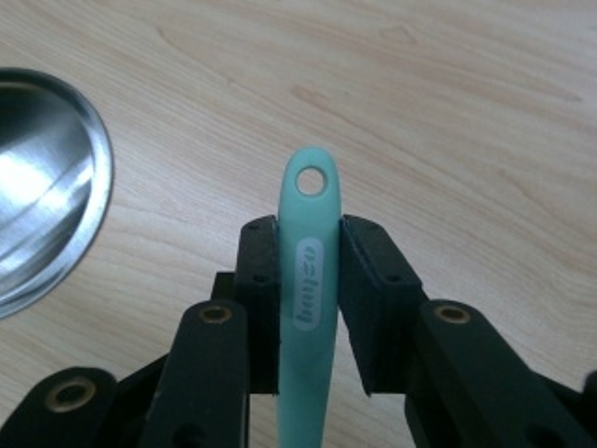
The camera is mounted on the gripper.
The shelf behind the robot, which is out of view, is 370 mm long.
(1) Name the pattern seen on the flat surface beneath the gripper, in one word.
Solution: Woodgrain
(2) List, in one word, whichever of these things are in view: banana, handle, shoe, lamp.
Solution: Handle
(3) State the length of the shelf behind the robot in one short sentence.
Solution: The shelf is 370 mm long.
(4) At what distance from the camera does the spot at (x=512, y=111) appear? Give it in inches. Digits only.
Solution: 8.7
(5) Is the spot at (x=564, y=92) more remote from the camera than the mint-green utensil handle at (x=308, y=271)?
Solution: yes
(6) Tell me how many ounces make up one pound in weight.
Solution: 16 ounces
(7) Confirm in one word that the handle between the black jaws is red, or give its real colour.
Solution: Teal
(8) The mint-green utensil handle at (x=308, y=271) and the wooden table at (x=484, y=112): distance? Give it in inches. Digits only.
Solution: 6.6
